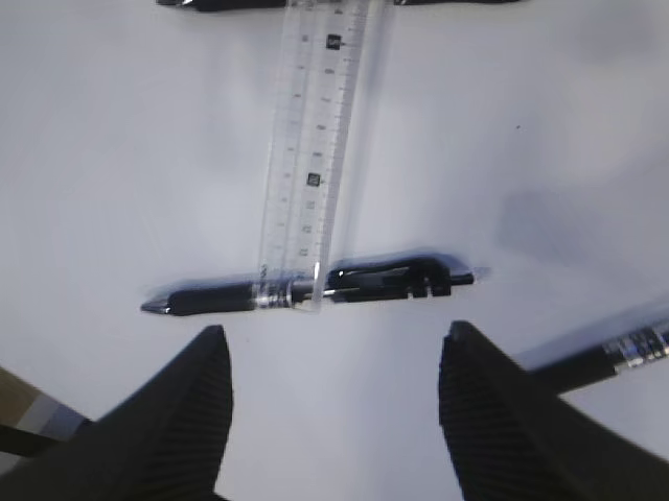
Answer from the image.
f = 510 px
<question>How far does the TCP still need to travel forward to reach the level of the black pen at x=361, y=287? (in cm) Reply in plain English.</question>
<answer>The forward offset of the black pen at x=361, y=287 from the gripper's fingertips along the approach axis is 8.0 cm.</answer>
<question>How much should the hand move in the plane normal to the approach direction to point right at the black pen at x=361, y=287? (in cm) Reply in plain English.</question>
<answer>The in-plane displacement from the gripper axis to the black pen at x=361, y=287 amounts to 1.3 cm right and 3.4 cm down.</answer>
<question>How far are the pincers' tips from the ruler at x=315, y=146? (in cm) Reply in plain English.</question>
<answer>From the fingertips, the distance to the ruler at x=315, y=146 comes to 10.3 cm.</answer>
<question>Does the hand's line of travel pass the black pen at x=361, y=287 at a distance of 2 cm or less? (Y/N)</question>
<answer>N.</answer>
